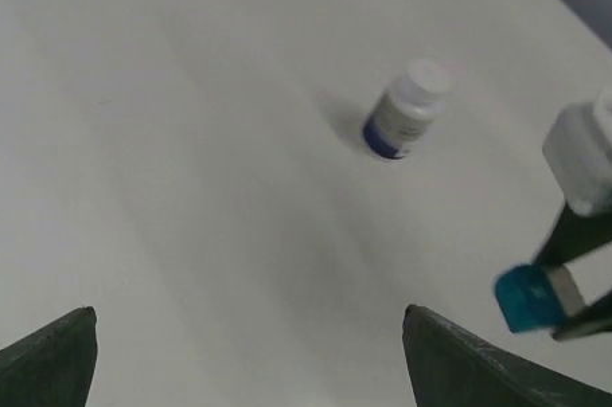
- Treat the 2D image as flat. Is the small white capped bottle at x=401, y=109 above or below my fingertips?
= above
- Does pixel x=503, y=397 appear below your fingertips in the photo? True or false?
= true
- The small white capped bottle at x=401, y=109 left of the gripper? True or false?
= false
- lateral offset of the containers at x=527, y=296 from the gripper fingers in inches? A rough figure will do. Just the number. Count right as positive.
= 7
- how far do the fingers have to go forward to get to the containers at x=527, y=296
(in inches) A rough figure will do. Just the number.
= 4
